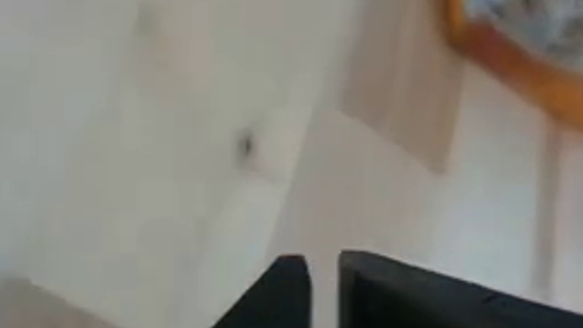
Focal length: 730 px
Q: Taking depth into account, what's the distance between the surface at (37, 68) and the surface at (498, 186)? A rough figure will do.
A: 16 cm
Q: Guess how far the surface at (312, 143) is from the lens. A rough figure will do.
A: 20 cm
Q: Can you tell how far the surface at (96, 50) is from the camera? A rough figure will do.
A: 16 cm
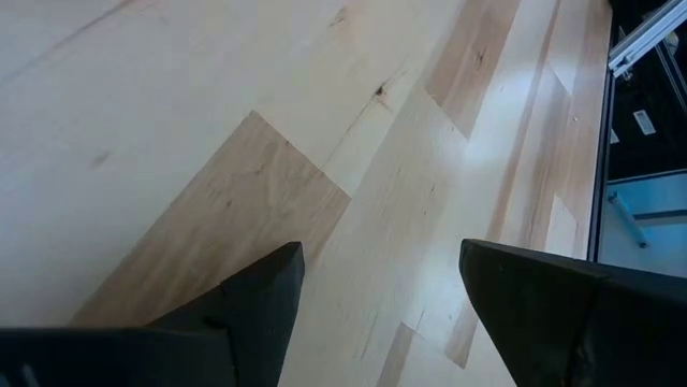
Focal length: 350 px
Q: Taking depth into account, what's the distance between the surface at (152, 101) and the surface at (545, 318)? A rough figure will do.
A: 11 cm
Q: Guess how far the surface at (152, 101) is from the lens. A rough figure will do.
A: 9 cm
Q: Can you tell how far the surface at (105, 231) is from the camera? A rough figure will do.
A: 8 cm
